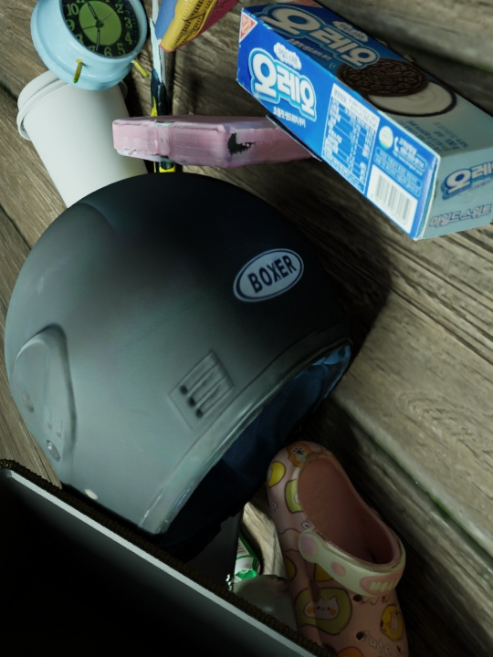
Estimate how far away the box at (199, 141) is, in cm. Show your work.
Endpoints: (113, 146), (308, 152)
True span ~ 16.1 cm
Apparent span = sqrt((308 - 113)**2 + (152 - 146)**2) = 195 px
Focal length ~ 840 px
Depth = focal length * true span / apparent span = 840 * 16.1 / 195 = 69.4 cm
